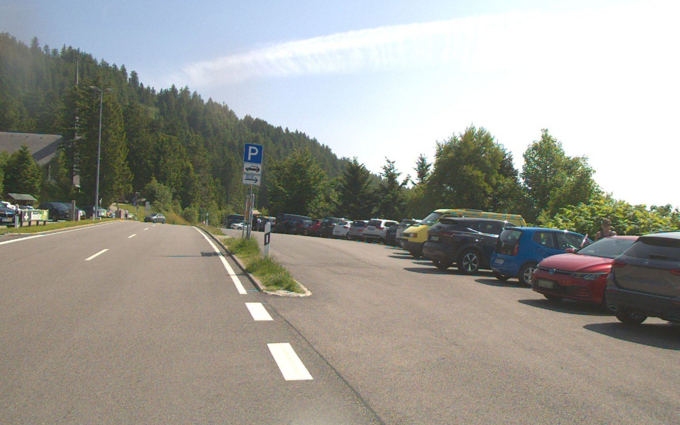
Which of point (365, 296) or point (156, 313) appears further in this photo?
point (365, 296)

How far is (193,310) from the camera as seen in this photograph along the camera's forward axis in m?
9.11

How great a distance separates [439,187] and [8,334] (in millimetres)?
41015

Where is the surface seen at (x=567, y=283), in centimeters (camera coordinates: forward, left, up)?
(1175, -427, -127)

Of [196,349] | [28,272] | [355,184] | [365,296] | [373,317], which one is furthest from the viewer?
[355,184]

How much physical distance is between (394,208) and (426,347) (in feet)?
189

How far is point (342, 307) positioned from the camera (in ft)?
32.9

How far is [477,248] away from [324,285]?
6947 mm

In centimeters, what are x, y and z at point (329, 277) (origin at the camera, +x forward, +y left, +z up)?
(1492, 24, -147)

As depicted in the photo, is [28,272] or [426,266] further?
[426,266]

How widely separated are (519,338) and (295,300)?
3.84 metres

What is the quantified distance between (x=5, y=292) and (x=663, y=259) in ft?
34.1

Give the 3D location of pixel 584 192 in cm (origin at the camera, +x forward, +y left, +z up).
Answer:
(2946, -1153, 92)

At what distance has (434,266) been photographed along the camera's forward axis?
1998cm

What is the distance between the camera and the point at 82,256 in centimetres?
1701

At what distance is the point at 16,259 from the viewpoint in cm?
1549

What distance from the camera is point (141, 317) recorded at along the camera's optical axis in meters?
8.37

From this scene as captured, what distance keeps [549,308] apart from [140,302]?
286 inches

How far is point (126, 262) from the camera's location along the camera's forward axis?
51.9 ft

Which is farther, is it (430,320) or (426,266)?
(426,266)

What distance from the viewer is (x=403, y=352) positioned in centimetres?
693

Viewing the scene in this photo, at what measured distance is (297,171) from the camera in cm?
7228

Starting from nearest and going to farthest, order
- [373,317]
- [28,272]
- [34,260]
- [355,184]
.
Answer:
1. [373,317]
2. [28,272]
3. [34,260]
4. [355,184]
